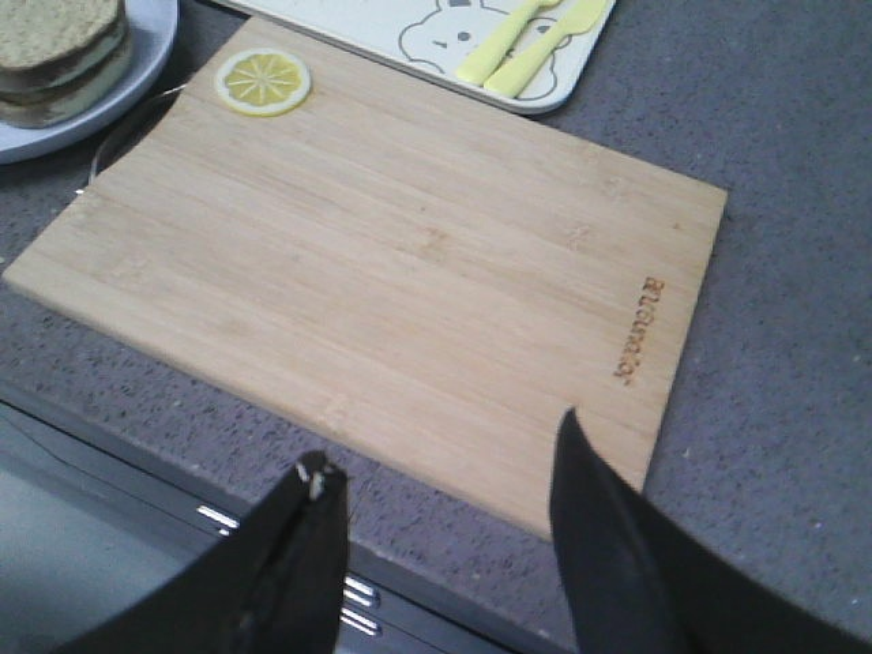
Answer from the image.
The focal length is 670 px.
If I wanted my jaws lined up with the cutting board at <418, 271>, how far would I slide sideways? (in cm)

1.2 cm left to line up with the cutting board at <418, 271>.

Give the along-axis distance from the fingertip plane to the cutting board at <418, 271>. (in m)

0.243 m.

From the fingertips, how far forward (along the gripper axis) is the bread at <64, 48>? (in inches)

12.3 in or so.

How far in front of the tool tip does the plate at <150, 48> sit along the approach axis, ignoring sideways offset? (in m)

About 0.360 m along the axis.

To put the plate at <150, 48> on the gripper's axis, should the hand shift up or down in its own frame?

In the tool frame, pointing straight at the plate at <150, 48> requires the gripper to move up.

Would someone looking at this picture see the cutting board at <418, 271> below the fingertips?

No.

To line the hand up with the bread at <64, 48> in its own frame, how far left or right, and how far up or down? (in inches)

The alignment correction needed for the bread at <64, 48> in the gripper frame is 8.4 in left and 3.0 in up.

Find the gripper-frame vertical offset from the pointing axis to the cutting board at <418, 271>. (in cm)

In the gripper's frame, the vertical correction needed to align with the cutting board at <418, 271> is 3.5 cm down.

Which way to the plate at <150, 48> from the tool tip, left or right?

For the plate at <150, 48>, it's left.

